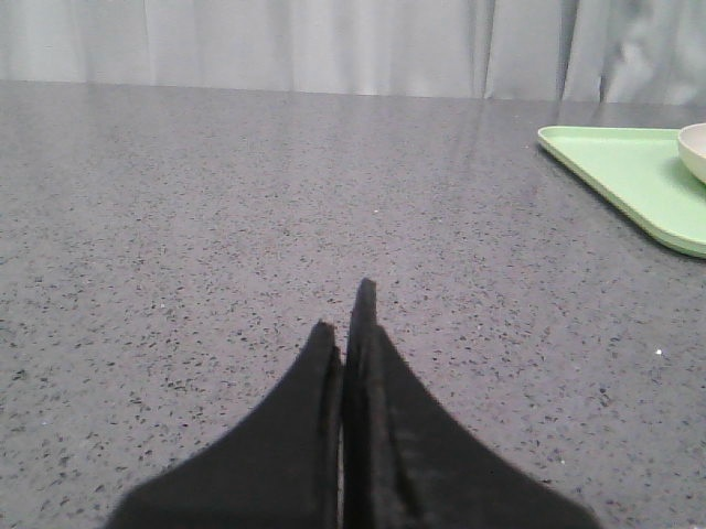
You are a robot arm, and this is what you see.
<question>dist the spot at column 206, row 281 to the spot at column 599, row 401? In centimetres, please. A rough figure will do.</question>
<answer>19 cm.</answer>
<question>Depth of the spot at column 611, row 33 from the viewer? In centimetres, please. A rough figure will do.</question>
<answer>73 cm.</answer>
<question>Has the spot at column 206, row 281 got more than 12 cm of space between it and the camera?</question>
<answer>Yes.</answer>
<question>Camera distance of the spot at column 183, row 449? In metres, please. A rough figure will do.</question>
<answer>0.19 m.</answer>
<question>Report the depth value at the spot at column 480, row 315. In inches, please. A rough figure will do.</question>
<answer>11 in.</answer>
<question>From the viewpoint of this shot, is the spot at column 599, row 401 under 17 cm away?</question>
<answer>No.</answer>
